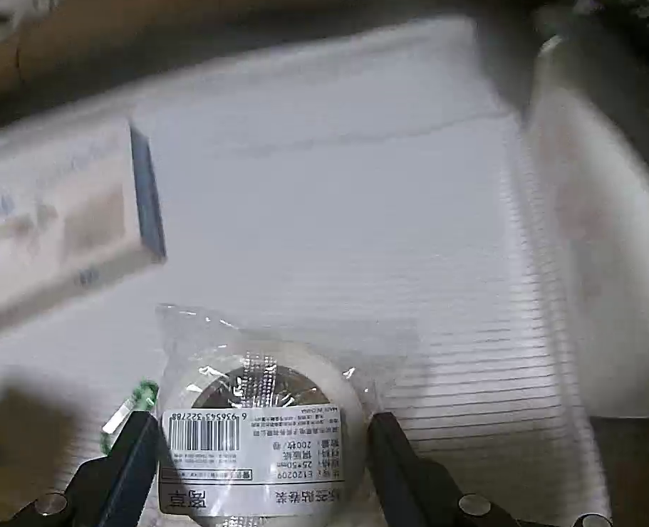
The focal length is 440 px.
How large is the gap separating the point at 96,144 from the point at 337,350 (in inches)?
9.96

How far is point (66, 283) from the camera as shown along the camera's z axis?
9.57 inches

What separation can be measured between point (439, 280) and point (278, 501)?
0.473 ft

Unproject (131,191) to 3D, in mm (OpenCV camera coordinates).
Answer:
(-125, -49, 266)

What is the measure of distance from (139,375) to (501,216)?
0.22 meters

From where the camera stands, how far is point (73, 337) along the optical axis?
0.23 metres

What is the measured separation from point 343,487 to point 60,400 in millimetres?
186

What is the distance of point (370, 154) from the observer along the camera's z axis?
10.94 inches

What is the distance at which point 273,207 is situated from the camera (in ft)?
0.87

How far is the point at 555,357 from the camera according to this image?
17.1cm

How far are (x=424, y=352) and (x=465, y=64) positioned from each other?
209 millimetres

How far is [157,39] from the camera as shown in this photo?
2.420 feet

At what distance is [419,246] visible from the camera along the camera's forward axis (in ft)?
0.77

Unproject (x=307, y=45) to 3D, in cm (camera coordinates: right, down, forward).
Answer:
(-0.9, -17.7, 32.6)

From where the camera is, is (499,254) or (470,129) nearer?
(499,254)

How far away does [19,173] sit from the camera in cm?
32.8

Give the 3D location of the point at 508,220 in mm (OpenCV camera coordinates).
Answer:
(103, -25, 230)

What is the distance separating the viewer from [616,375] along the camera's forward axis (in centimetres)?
12.7

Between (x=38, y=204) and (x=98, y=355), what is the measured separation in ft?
0.48

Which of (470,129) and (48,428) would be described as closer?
(48,428)

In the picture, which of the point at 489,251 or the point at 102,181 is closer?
the point at 489,251

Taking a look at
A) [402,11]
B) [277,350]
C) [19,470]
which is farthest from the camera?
[402,11]

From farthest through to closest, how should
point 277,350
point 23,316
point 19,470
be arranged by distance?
point 23,316 → point 19,470 → point 277,350
